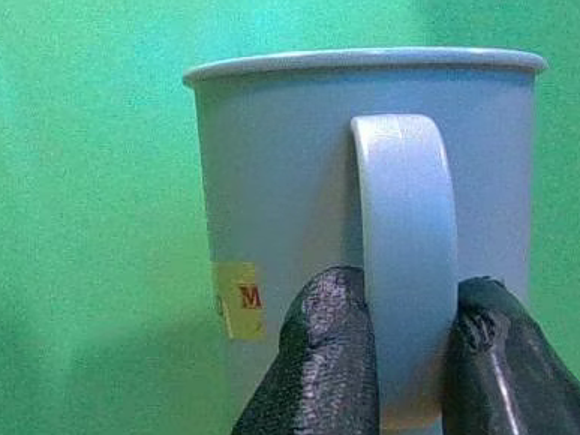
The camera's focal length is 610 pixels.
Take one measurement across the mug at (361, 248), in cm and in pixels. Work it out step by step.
Real size: about 6.4 cm
Edges: (210, 248), (526, 248)
Size in pixels = 526 - 210 = 316 px
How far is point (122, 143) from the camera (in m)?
0.251
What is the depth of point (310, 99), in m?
0.100
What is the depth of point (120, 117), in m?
0.249
